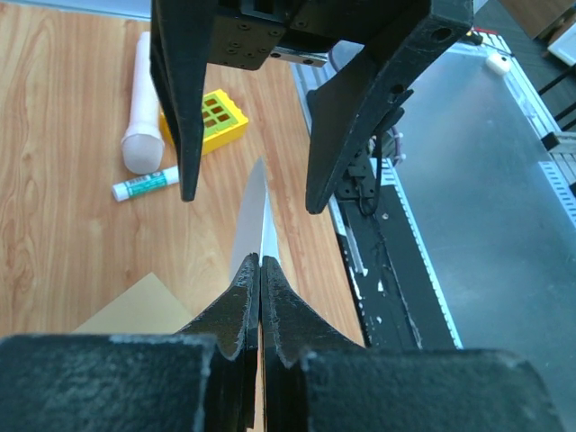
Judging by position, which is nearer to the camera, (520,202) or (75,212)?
(75,212)

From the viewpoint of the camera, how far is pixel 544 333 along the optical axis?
0.561 meters

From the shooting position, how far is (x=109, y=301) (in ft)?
1.268

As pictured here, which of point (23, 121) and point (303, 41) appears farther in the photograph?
point (23, 121)

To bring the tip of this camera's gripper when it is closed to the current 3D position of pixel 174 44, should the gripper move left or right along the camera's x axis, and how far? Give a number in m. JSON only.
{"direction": "left", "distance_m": 0.032}

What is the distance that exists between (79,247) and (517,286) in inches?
23.35

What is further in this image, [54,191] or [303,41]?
[54,191]

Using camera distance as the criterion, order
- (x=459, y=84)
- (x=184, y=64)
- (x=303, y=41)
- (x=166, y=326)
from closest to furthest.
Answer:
(x=184, y=64) → (x=303, y=41) → (x=166, y=326) → (x=459, y=84)

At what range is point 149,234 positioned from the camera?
43.4 cm

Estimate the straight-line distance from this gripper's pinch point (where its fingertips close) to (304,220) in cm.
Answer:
36.9

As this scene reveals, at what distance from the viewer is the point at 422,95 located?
0.734m

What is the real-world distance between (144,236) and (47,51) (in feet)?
0.989

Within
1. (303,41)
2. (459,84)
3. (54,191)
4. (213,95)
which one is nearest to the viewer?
(303,41)

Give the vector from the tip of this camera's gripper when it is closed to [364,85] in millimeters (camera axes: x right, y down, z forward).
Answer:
(46, -80, 35)

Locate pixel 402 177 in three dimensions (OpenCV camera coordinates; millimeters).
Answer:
(176, -59, 613)

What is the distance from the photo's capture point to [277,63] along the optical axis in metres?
0.645

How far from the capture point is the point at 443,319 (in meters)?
0.514

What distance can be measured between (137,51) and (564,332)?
28.53 inches

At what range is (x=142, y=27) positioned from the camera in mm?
582

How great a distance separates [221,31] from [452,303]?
1.562 ft

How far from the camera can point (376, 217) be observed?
1.822 feet

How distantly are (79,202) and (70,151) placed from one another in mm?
70

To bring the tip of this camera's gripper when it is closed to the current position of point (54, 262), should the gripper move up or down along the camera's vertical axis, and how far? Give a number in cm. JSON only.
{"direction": "down", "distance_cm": 2.9}

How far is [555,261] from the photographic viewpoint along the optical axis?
64.1 cm

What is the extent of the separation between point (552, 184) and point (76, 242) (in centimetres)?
79.1

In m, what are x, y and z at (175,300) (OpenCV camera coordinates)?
(-0.121, 0.090, 0.409)

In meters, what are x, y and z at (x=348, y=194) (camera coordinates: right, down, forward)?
(0.084, -0.029, 0.553)
